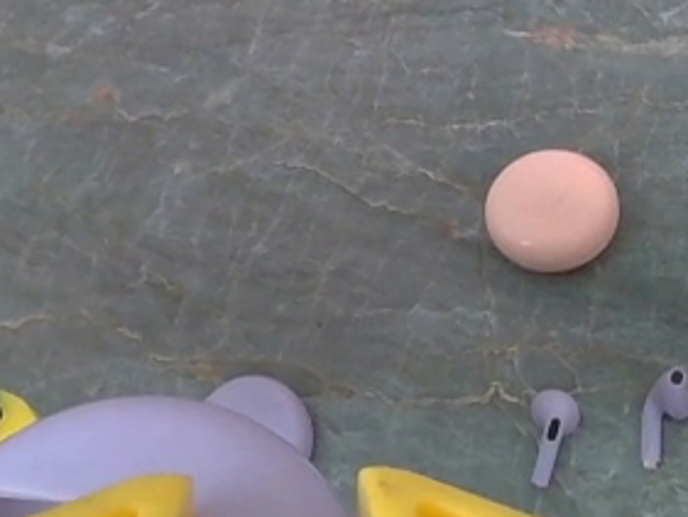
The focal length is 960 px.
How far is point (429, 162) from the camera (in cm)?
41.3
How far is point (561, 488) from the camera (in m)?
0.32
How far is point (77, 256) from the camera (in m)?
0.47
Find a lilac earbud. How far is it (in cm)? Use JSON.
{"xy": [554, 412], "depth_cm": 32.2}
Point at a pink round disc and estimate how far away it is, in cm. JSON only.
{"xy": [549, 199], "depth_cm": 35.8}
